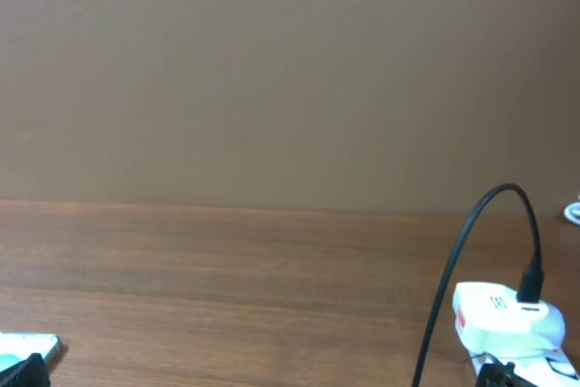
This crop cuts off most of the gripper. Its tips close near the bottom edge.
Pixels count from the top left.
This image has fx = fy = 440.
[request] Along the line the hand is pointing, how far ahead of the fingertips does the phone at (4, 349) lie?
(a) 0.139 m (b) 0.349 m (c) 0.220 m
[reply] (c)
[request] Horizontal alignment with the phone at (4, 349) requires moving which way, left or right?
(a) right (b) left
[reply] (b)
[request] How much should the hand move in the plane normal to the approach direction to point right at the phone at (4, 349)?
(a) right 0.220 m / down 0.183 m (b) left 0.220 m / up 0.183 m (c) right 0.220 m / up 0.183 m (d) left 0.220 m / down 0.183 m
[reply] (d)
